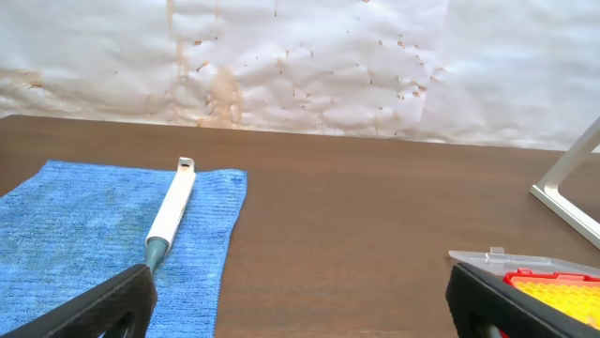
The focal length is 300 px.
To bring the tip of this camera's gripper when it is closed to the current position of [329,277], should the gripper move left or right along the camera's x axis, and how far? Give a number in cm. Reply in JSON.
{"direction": "right", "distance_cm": 3.6}

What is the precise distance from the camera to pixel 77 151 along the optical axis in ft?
1.613

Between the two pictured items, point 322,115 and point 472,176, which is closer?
point 472,176

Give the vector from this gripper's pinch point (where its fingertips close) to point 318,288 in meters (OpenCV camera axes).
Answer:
(0.023, 0.080, 0.200)

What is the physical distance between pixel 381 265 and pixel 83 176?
1.358 ft

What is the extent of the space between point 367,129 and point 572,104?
41.6 centimetres

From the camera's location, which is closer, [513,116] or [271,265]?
[271,265]

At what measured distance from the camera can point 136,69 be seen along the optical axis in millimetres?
564

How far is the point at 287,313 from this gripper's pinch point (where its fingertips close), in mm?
198

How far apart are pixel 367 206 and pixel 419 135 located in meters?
0.290

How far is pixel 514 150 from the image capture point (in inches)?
24.65

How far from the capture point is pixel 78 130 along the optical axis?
0.562m

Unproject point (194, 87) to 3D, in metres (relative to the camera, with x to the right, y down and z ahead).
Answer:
(-0.192, -0.158, 0.583)

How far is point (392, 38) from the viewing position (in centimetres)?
54.8

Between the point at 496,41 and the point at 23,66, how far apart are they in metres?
0.876

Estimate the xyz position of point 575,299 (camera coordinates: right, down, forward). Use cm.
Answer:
(21.5, 9.9, 23.1)

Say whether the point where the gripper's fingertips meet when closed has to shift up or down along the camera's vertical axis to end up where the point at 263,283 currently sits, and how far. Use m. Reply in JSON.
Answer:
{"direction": "down", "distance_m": 0.075}

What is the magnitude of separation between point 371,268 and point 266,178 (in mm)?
210

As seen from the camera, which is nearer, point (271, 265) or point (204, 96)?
point (271, 265)

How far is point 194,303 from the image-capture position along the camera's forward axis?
0.880 feet

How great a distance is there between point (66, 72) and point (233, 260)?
521mm

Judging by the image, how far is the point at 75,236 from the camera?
0.327m

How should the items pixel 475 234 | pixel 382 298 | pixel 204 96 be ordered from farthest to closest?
1. pixel 204 96
2. pixel 475 234
3. pixel 382 298

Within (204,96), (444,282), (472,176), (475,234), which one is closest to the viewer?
(444,282)

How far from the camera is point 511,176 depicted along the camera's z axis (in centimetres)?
52.6

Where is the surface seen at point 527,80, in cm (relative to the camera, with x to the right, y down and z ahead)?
(45.4, -17.5, 58.7)

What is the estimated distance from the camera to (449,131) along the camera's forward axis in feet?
2.071
